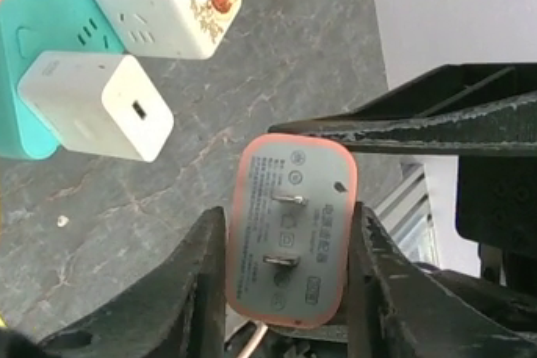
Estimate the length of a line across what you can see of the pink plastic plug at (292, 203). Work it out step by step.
Real size ≈ 4.2 cm
Opposite edges: (278, 325), (300, 137)
Apparent size = √((300 - 278)² + (325 - 137)²) = 189 px
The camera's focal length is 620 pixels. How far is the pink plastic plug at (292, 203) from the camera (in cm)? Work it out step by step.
Depth = focal length · real size / apparent size = 620 · 4.2 / 189 = 13.8 cm
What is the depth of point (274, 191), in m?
0.139
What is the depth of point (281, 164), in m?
0.140
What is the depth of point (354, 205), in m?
0.137
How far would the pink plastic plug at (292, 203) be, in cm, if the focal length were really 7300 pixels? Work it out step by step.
Depth = focal length · real size / apparent size = 7300 · 4.2 / 189 = 162.2 cm
